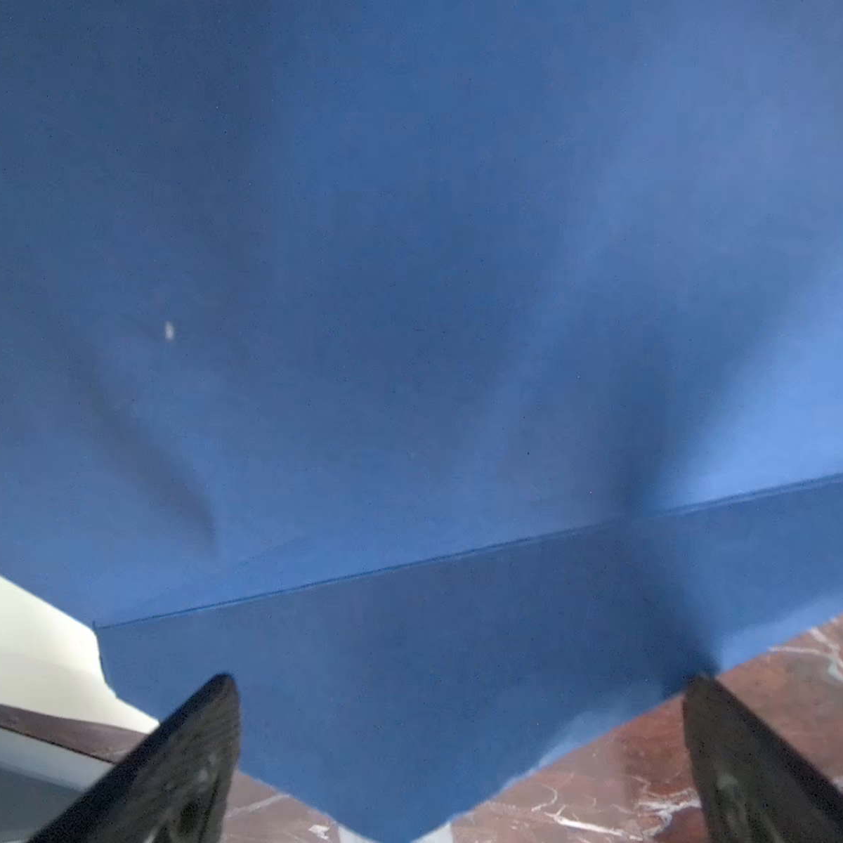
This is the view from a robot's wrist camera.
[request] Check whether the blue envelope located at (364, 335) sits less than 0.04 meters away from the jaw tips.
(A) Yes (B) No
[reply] B
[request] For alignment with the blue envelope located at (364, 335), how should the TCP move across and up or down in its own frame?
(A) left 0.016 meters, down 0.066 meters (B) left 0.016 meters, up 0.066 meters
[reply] B
